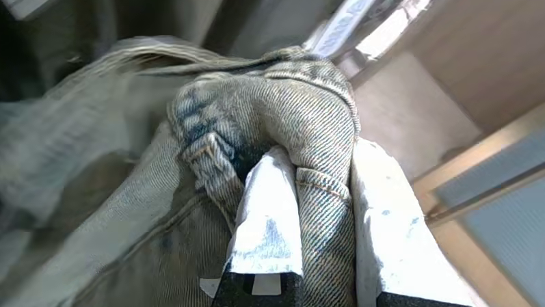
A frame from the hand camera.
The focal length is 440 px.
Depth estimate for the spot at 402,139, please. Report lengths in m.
1.336
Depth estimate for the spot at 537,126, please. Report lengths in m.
0.866
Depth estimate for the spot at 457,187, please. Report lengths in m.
1.061
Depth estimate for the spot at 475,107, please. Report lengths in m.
1.547
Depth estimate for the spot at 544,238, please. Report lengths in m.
0.980
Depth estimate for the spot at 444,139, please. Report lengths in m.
1.429
